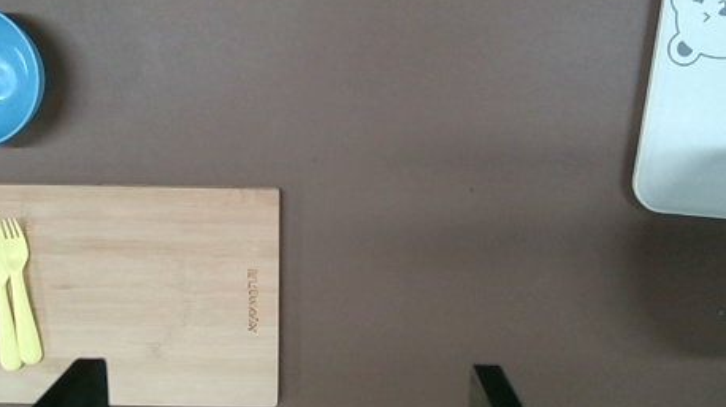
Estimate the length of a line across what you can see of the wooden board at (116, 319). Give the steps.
Real size ≈ 23.4 cm
Opposite edges: (115, 402), (118, 187)
Size in the image = √((118 − 115)² + (402 − 187)²) = 215 px
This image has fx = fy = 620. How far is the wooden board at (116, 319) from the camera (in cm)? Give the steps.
Distance from the camera = focal length × real size ÷ size in the image = 620 × 23.4 ÷ 215 = 67.5 cm
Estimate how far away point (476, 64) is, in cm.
62.7
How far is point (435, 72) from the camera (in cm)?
62.7
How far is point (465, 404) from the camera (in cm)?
67.5
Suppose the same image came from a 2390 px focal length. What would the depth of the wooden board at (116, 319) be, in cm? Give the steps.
Distance from the camera = focal length × real size ÷ size in the image = 2390 × 23.4 ÷ 215 = 260.1 cm
